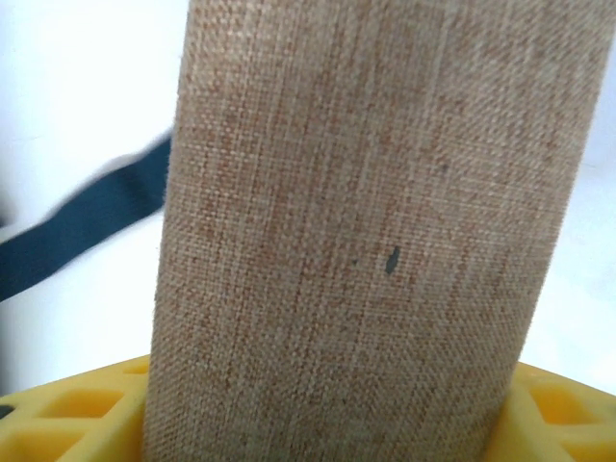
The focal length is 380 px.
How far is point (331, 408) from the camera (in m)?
0.062
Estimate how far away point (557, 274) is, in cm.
14.7
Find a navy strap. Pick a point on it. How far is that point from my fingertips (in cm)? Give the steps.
Where the fingertips would meet: at (311, 366), depth: about 9.4 cm
Navy strap: at (87, 226), depth: about 17.2 cm
Forward = object depth - fingertip depth = 17.2 - 9.4 = 7.8 cm
Right of the fingertips: about -10.2 cm
Down from the fingertips: about -3.6 cm
Distance = sqrt(forward^2 + right^2 + down^2) = sqrt(7.8^2 + (-10.2)^2 + (-3.6)^2) = 13.3 cm
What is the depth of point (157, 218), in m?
0.168
